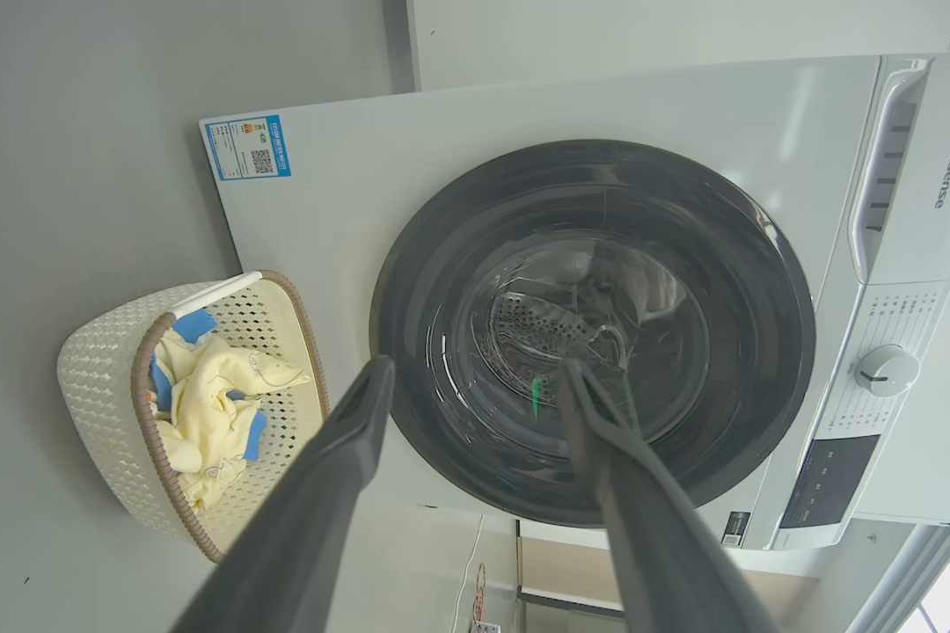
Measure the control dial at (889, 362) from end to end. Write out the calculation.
True size ≈ 5.7 cm
Edge pixels: (870, 392), (900, 347)
Size in the image = √((900 − 870)² + (392 − 347)²) = 54 px
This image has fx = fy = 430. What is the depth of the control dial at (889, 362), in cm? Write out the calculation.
Depth = focal length × true size ÷ size in the image = 430 × 5.7 ÷ 54 = 45.4 cm
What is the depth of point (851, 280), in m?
0.428
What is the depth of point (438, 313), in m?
0.517
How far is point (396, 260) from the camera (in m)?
0.469
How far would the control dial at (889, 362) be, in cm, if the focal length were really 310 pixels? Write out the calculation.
Depth = focal length × true size ÷ size in the image = 310 × 5.7 ÷ 54 = 32.7 cm
